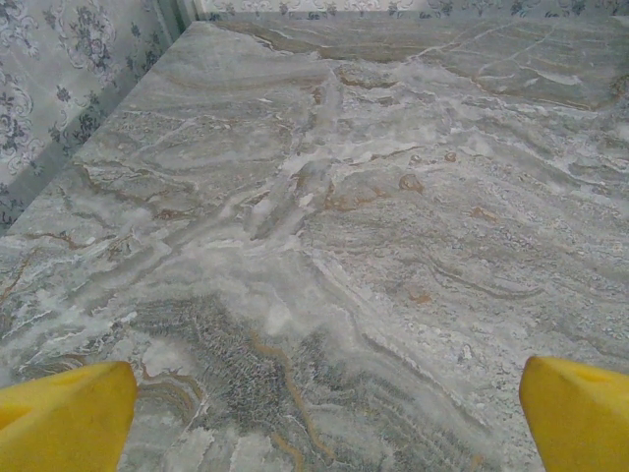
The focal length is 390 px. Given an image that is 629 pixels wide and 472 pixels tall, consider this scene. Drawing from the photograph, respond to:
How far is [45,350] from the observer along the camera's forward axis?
17.9 cm

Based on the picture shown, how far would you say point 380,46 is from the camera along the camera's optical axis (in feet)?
1.086

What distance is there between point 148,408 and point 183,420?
16mm

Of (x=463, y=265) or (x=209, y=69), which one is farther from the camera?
(x=209, y=69)

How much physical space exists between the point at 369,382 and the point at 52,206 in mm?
222

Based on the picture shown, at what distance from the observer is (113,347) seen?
0.176 metres

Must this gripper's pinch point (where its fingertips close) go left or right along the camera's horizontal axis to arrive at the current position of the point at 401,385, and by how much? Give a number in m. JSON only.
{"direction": "right", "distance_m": 0.032}

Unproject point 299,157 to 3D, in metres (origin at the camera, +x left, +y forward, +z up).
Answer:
(0.013, 0.249, 0.051)

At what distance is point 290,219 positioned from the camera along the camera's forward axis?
0.707ft

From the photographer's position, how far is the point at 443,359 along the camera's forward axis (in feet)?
0.521

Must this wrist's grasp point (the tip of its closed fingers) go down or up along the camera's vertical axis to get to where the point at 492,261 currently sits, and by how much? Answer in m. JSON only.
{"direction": "up", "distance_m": 0.023}

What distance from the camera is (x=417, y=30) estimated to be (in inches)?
13.51

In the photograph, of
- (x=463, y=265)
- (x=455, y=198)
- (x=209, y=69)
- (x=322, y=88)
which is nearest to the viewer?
(x=463, y=265)

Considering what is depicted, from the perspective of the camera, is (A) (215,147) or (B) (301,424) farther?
(A) (215,147)

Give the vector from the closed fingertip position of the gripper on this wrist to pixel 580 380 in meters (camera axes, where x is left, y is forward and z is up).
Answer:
(-0.050, -0.018, 0.007)

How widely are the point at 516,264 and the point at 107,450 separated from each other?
17.6cm

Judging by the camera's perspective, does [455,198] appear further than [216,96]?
No

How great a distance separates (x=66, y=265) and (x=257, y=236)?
0.107 metres

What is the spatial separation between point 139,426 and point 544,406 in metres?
0.145

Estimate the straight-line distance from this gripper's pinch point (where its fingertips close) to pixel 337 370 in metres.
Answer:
0.071

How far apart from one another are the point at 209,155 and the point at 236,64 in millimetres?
124

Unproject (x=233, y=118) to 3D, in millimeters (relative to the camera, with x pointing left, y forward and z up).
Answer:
(63, 284, 87)

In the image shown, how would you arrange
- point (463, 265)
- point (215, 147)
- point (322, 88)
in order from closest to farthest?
point (463, 265) < point (215, 147) < point (322, 88)

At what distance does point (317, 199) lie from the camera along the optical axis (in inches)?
8.80

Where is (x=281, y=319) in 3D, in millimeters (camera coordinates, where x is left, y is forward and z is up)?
(17, 178, -38)

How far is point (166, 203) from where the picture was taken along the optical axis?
9.21 inches

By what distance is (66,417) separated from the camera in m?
0.070
